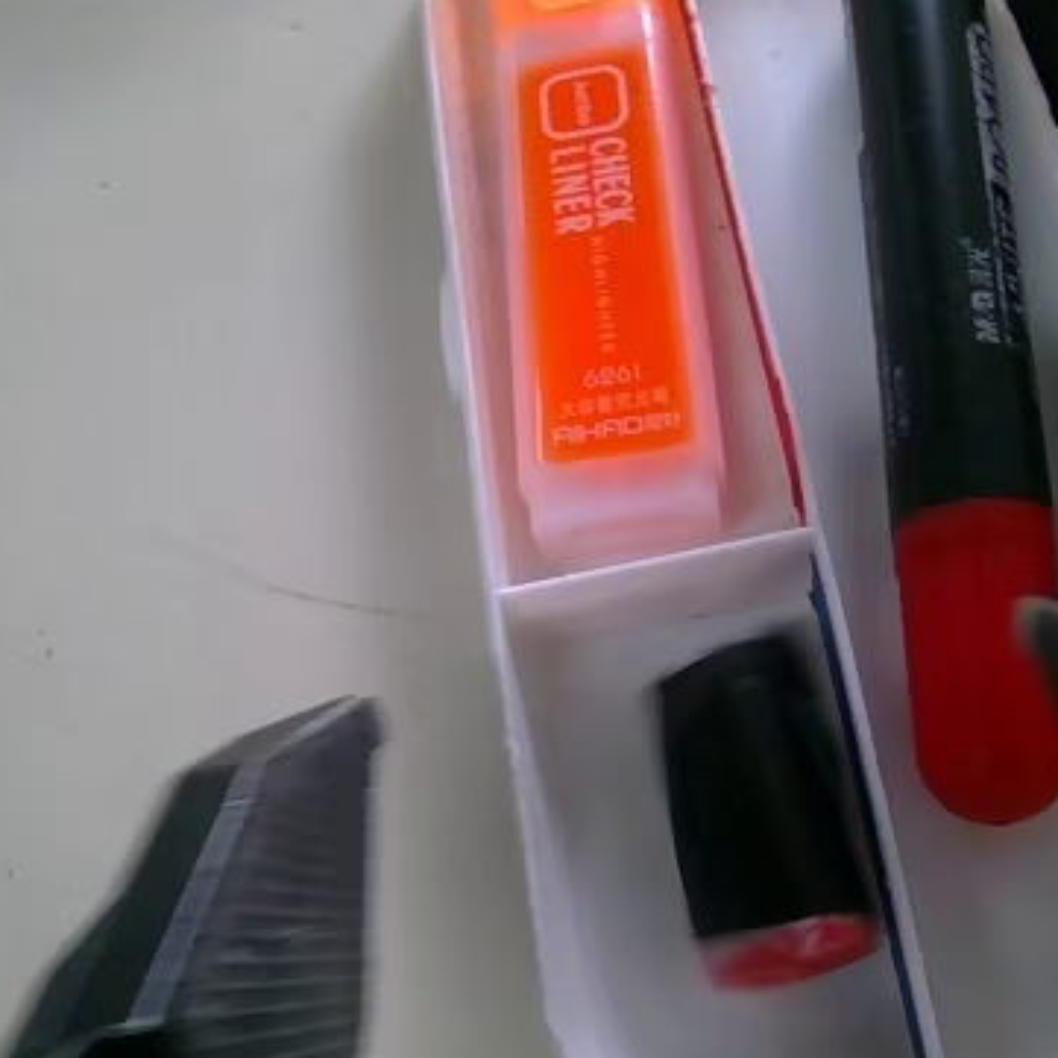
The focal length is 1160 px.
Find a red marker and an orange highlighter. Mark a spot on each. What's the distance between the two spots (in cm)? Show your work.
Red marker: at (965, 464), depth ≈ 12.8 cm
Orange highlighter: at (613, 382), depth ≈ 13.9 cm
Difference across the image ≈ 4.0 cm
Depth difference = 13.9 − 12.8 = 1.1 cm
Total distance = √(difference across the image² + depth difference²) = √(4.0² + 1.1²) = 4.1 cm
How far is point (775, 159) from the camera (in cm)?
16.3
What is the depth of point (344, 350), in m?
0.162
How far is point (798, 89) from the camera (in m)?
0.166
